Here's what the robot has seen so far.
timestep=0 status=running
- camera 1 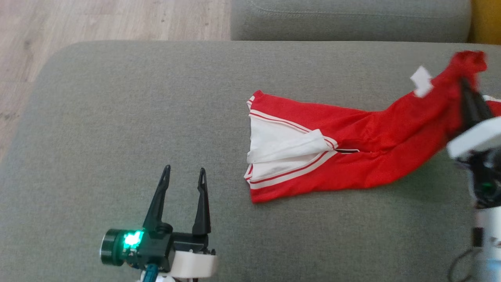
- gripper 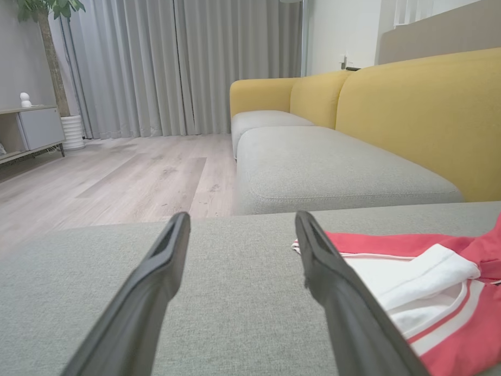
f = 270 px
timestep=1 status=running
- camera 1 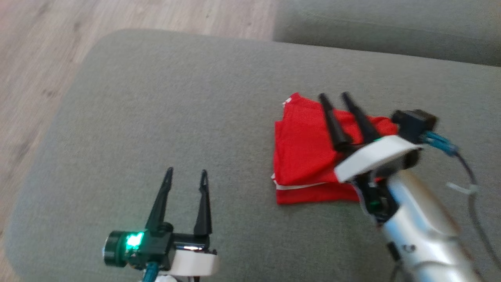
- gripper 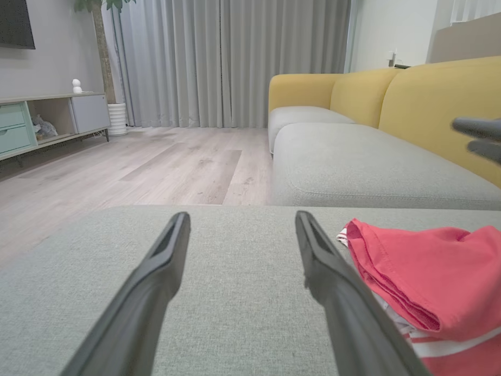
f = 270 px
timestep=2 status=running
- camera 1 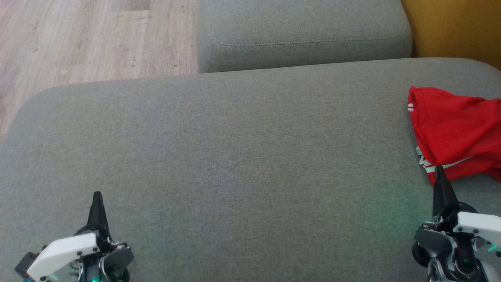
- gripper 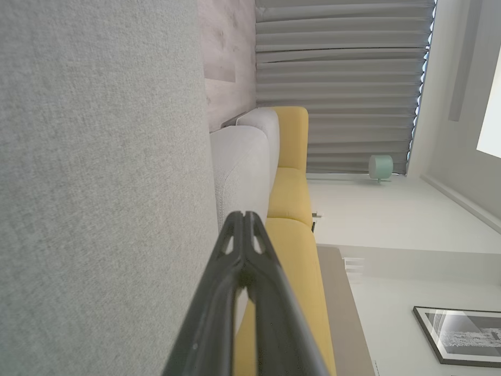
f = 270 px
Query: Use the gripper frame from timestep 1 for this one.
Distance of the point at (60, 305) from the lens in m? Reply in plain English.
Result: The camera is separated from the point at (60, 305) by 0.24 m.
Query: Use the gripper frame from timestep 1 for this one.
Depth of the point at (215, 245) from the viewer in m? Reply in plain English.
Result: The distance between the camera and the point at (215, 245) comes out to 0.33 m.
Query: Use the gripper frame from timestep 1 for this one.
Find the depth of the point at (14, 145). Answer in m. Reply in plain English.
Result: The camera is separated from the point at (14, 145) by 1.69 m.
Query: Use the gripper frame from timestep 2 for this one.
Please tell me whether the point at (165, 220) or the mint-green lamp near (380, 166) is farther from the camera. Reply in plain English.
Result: From the camera's viewpoint, the farther of the point at (165, 220) and the mint-green lamp near (380, 166) is the mint-green lamp near (380, 166).
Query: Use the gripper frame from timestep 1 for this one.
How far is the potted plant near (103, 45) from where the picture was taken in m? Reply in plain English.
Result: The estimated depth of the potted plant near (103, 45) from the camera is 2.83 m.
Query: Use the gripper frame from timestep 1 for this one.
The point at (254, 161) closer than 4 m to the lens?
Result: yes
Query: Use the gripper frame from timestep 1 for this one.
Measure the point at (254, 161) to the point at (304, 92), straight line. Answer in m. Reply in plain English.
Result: The estimated distance from the point at (304, 92) to the point at (254, 161) is 1.11 m.
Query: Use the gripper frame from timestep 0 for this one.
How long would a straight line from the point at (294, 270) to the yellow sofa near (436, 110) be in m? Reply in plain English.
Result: The direct distance between the point at (294, 270) and the yellow sofa near (436, 110) works out to 0.84 m.
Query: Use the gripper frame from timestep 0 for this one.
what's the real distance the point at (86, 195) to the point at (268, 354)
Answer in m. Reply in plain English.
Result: The vector from the point at (86, 195) to the point at (268, 354) has a length of 1.71 m.
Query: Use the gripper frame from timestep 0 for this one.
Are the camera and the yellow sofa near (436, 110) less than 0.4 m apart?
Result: no
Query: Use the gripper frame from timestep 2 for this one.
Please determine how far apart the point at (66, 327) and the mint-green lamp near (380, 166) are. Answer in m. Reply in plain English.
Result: In the real scene, the point at (66, 327) and the mint-green lamp near (380, 166) are separated by 3.44 m, point to point.
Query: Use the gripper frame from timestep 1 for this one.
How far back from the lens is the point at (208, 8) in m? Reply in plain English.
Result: The depth of the point at (208, 8) is 3.29 m.
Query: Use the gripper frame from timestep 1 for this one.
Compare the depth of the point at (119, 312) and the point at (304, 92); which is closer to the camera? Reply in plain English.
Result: Between the point at (119, 312) and the point at (304, 92), the one that comes first in depth is the point at (119, 312).
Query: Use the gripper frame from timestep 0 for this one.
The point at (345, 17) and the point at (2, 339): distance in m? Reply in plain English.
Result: distance from the point at (345, 17) to the point at (2, 339) is roughly 2.66 m
